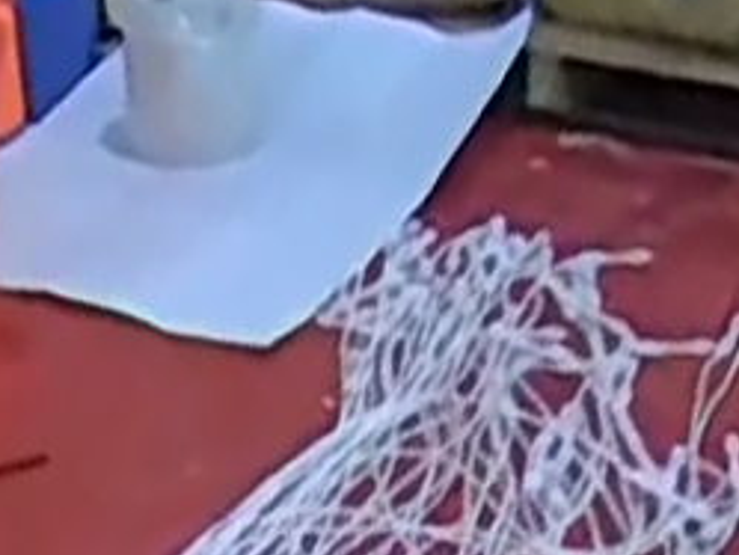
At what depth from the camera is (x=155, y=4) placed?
1.016m

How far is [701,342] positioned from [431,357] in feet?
0.337

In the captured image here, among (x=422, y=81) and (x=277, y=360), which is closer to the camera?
(x=277, y=360)

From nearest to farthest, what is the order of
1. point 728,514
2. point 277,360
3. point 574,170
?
point 728,514, point 277,360, point 574,170

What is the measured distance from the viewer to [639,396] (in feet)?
2.614

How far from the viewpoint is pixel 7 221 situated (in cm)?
106.5

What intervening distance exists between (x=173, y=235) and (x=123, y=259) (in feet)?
0.106

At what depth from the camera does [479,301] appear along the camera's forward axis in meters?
0.865

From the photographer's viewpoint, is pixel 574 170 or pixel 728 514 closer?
pixel 728 514

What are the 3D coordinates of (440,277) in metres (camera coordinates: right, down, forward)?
(0.028, 0.000, 0.883)

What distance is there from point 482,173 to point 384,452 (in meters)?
0.228

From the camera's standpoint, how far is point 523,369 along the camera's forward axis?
0.811 metres

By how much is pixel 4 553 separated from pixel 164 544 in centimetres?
5.4

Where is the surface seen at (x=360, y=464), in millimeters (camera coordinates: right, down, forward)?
(-3, 64, 743)

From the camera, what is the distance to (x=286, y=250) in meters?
0.971

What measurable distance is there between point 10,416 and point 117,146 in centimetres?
26.2

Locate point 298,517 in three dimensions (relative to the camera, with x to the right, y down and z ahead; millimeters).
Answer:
(-23, 78, 709)

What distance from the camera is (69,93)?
1036mm

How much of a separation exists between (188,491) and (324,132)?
0.309m

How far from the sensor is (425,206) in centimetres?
92.9

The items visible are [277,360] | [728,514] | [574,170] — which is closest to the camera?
[728,514]

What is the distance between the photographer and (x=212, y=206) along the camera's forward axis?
3.265ft
